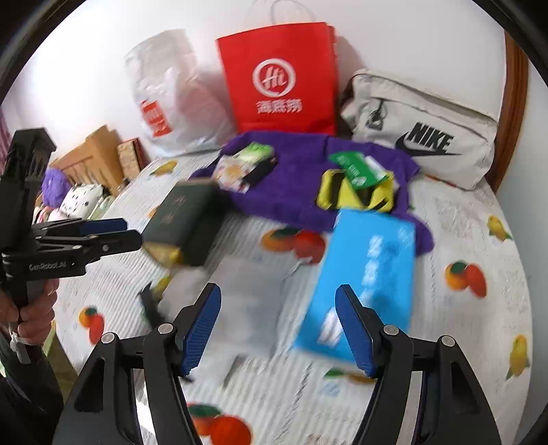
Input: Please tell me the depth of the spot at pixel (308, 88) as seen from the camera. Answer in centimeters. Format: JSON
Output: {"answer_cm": 33.7}
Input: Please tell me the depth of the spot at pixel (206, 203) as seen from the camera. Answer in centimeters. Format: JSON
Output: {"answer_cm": 25.7}
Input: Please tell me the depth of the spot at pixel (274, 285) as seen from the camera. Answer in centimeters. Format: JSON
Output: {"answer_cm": 23.5}
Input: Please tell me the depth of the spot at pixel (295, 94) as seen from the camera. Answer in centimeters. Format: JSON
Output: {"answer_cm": 35.5}
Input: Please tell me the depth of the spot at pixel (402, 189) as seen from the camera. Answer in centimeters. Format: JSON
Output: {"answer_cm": 27.0}
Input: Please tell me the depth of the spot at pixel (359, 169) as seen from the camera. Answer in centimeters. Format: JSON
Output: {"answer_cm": 27.0}
